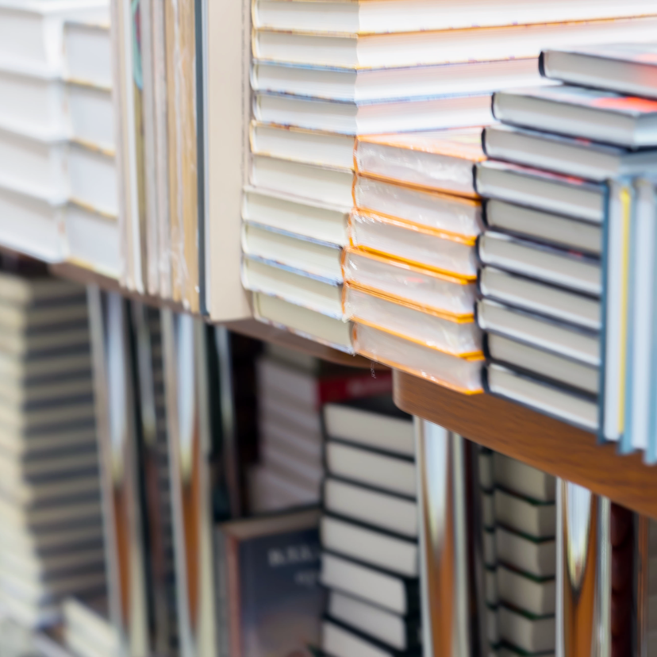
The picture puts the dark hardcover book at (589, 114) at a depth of one thousand forty millimetres.
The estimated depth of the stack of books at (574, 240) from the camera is one thousand sixty-five millimetres.
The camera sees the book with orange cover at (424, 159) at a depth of one thousand one hundred seventy millimetres.
